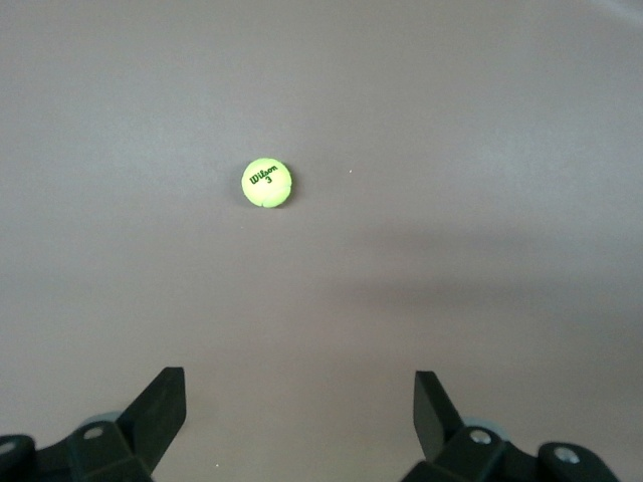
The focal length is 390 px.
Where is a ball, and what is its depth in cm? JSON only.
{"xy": [266, 181], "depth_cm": 52.7}
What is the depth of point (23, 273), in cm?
59.6
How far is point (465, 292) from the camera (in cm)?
61.6
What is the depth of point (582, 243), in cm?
60.9
